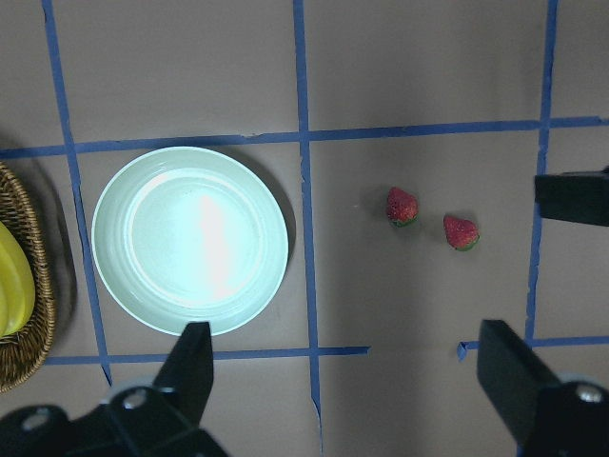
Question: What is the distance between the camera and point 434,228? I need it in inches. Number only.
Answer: 18.3

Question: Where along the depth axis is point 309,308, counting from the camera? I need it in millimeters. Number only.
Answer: 486

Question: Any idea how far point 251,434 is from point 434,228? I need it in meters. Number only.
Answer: 0.318

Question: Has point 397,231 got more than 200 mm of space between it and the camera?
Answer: yes

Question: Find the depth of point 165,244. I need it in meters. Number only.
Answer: 0.463

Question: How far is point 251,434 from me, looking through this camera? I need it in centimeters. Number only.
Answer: 52.3

